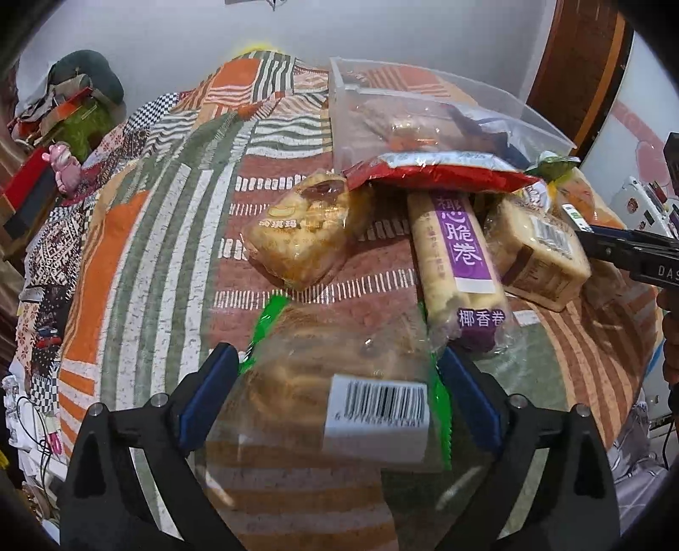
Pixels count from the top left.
At what distance from the camera does the spot at 260,180 appear?
Answer:
Approx. 0.206 m.
distance from camera to the spot at 345,152?
Answer:
Approx. 0.192 m.
camera-to-purple-labelled roll packet at 458,259 minus camera-to-spot at 411,428?
Answer:
Approx. 0.036 m.
Measure how far the spot at 411,428 and the purple-labelled roll packet at 458,259 are from each other.
Answer:
Approx. 0.083 m.
Work out how far the spot at 522,226 is from the spot at 345,152.
Answer:
Approx. 0.142 m.
For this image, determine the depth of the spot at 246,262.
Answer:
Approx. 0.160 m.
Compute the depth of the spot at 522,226 in camera coordinates.
Answer:
Approx. 0.121 m.
